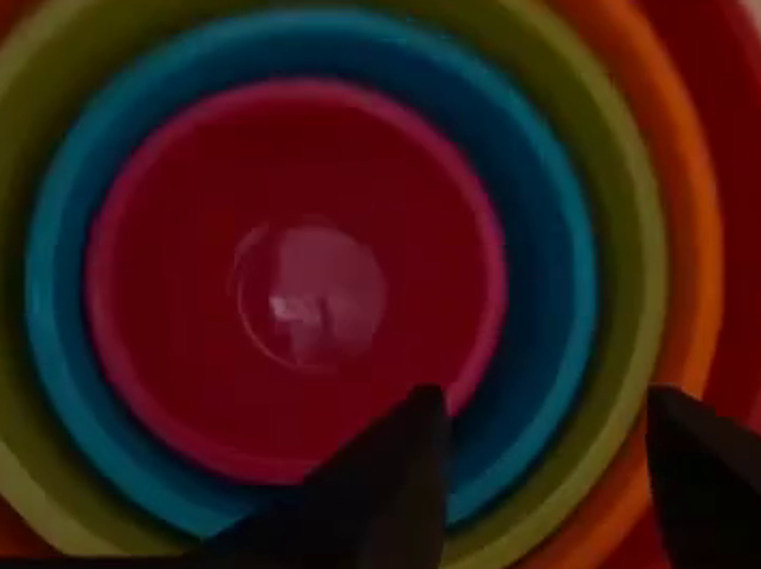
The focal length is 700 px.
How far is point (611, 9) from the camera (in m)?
0.20
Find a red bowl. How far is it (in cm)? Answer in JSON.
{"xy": [299, 286], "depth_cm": 21.2}
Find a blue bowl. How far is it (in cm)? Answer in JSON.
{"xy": [353, 44], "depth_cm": 19.9}
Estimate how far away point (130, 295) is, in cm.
18.2
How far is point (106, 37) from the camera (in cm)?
17.9
